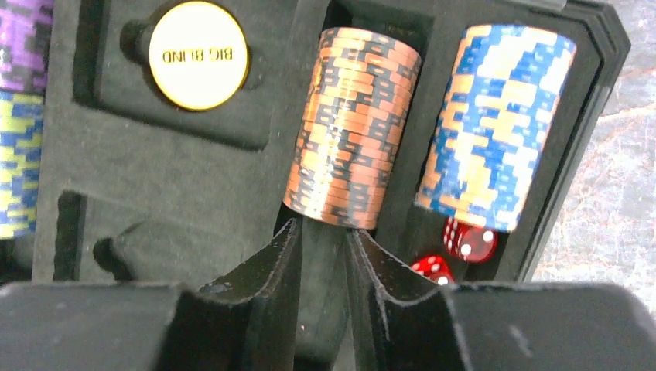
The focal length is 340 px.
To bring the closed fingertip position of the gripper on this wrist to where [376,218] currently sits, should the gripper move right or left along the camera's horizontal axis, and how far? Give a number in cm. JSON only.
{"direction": "right", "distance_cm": 2.1}

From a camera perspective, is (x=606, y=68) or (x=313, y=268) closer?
(x=606, y=68)

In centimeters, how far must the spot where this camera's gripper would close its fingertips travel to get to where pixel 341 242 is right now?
2.0

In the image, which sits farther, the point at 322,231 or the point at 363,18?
the point at 322,231

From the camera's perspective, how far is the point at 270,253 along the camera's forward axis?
0.329ft

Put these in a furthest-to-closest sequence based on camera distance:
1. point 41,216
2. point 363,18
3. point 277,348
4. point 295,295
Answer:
point 41,216 > point 363,18 > point 295,295 > point 277,348

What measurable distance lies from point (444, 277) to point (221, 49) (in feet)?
0.47

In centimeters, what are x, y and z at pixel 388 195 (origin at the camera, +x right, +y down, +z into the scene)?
(2.5, 0.3, 13.6)

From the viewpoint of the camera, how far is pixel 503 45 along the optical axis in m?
0.11

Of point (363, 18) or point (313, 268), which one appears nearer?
point (363, 18)

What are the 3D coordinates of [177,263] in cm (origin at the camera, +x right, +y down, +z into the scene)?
(-7.9, 4.1, 17.7)

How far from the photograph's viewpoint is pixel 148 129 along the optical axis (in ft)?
0.47

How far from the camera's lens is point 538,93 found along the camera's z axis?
0.11m

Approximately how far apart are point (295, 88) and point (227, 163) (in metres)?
0.04

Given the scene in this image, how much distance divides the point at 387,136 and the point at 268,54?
0.221 feet

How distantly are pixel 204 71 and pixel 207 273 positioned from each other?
100mm

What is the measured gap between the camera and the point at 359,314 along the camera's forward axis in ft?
0.28

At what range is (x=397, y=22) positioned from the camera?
0.432ft

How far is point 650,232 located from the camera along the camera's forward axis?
177 millimetres

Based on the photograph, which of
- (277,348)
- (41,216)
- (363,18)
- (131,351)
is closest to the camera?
(131,351)

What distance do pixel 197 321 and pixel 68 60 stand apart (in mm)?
159

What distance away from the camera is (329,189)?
0.388 ft

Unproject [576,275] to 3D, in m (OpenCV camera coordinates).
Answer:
(0.140, 0.050, 0.185)

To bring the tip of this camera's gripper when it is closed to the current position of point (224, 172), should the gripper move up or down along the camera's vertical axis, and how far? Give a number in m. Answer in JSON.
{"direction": "up", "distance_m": 0.023}

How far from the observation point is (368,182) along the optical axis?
0.12 meters

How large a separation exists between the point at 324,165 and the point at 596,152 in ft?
0.50

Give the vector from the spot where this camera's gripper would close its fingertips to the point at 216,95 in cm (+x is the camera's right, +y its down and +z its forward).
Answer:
(-4.9, -5.9, 0.5)
